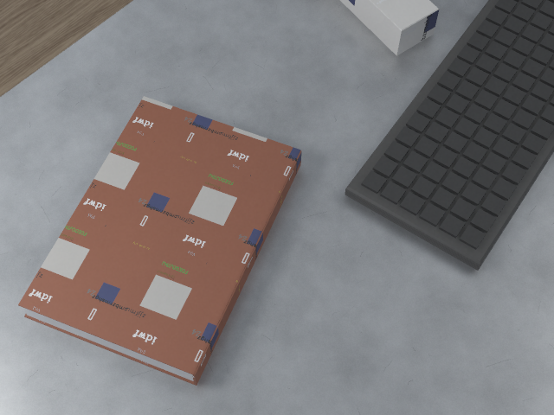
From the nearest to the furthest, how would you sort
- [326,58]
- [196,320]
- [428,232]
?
[196,320] → [428,232] → [326,58]

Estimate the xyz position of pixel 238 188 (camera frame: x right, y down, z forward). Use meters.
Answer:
(-0.032, -0.016, 0.793)

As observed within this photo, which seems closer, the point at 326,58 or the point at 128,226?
the point at 128,226

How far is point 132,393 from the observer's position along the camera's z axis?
72.4 centimetres

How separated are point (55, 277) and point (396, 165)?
300mm

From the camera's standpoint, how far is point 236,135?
32.33 inches

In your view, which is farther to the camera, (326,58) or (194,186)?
(326,58)

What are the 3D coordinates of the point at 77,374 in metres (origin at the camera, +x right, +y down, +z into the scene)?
(-0.155, 0.130, 0.731)

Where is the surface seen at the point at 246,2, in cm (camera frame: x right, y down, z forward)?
(-3.0, -20.3, 93.1)

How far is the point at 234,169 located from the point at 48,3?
3.955ft

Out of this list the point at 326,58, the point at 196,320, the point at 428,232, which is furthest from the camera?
the point at 326,58

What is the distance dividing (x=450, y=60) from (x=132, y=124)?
299 mm

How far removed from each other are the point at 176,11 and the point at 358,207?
0.279 metres

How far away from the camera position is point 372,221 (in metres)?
0.805

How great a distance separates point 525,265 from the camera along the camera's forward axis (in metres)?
0.785

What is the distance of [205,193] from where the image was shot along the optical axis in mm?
791

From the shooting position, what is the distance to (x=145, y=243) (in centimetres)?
76.5

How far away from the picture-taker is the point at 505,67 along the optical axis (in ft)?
2.859

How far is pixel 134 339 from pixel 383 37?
38.1cm

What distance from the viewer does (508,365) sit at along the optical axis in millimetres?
740

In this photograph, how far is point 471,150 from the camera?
2.702ft

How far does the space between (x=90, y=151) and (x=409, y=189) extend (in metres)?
0.282

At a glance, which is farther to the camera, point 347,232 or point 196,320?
point 347,232
